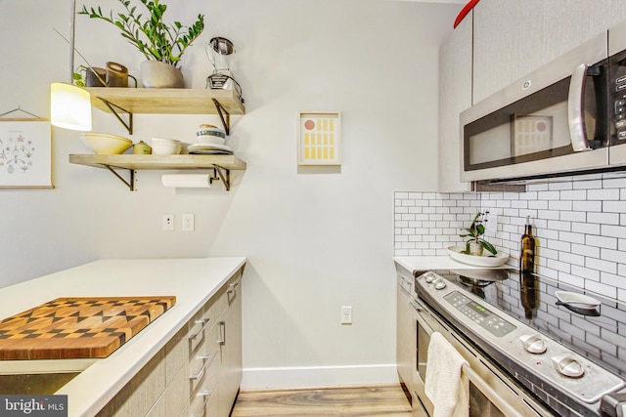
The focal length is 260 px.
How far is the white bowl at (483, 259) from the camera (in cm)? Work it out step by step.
Opposite edges: (447, 253), (509, 257)
Actual span ~ 36.3 cm
Span in pixels = sqrt((509 - 447)**2 + (257 - 253)**2) = 62 px
Distance = focal length * actual span / span in pixels = 260 * 36.3 / 62 = 152.2 cm
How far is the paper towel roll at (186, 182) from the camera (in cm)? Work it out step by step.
Opposite edges: (161, 181), (211, 181)
Actual span ~ 30.2 cm
Span in pixels = 211 - 161 = 50 px
Distance = focal length * actual span / span in pixels = 260 * 30.2 / 50 = 157.0 cm
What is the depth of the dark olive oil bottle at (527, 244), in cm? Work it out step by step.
Opposite edges: (529, 215), (527, 273)
Actual span ~ 31.3 cm
Span in pixels = sqrt((529 - 527)**2 + (273 - 215)**2) = 58 px
Distance = focal length * actual span / span in pixels = 260 * 31.3 / 58 = 140.3 cm
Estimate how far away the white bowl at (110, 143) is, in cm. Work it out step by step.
Opposite edges: (81, 139), (132, 144)
Actual span ~ 30.2 cm
Span in pixels = sqrt((132 - 81)**2 + (144 - 139)**2) = 51 px
Distance = focal length * actual span / span in pixels = 260 * 30.2 / 51 = 154.0 cm
